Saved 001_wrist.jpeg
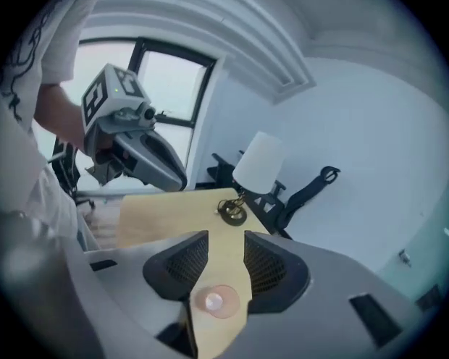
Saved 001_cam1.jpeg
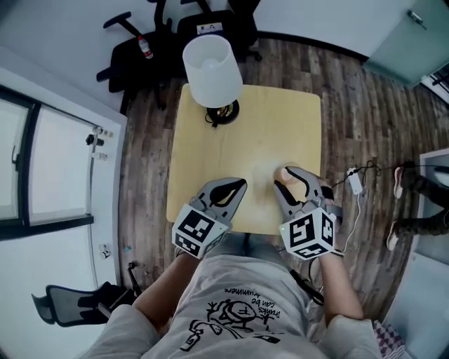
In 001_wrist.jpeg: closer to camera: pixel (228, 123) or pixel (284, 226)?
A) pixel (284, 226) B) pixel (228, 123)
A)

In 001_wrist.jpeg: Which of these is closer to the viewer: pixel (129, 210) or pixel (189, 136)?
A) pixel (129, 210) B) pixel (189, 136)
A)

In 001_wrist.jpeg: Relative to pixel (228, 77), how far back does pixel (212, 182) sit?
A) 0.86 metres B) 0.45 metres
A)

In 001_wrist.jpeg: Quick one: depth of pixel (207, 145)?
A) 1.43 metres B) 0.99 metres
A)

